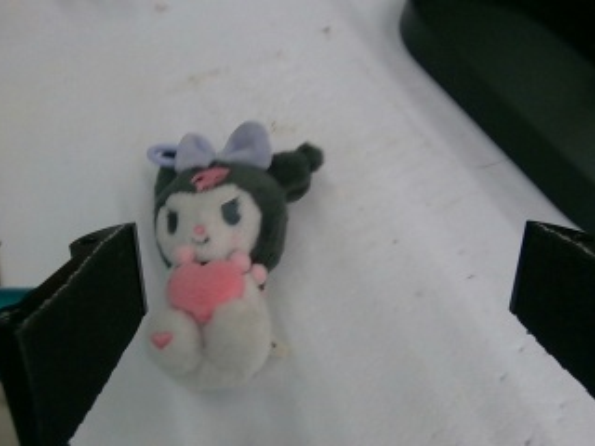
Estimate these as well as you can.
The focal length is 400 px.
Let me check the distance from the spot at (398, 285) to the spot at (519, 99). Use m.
about 0.185 meters

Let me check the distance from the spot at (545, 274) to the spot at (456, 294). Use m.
about 0.137 meters

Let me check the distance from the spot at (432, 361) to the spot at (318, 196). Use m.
about 0.109 meters

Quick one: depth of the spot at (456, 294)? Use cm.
about 21.7 centimeters

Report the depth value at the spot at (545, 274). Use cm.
about 8.7 centimeters

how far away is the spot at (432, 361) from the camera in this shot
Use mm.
about 198 millimeters

